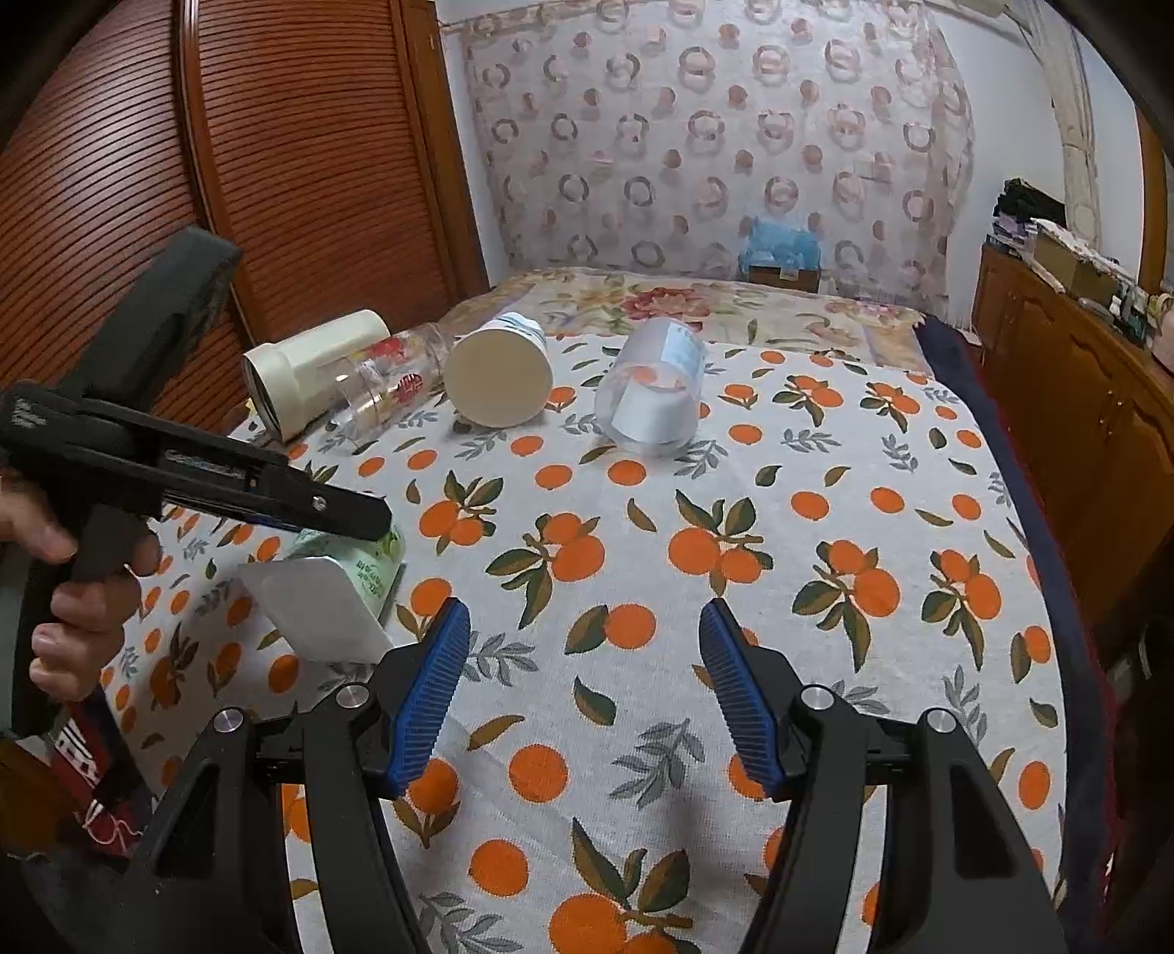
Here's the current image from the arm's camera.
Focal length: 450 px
From where the picture was taken, the orange-print cloth at column 585, row 806 is about 13 centimetres away.
The real width of the frosted plastic cup at column 650, row 395 is roughly 5 centimetres.
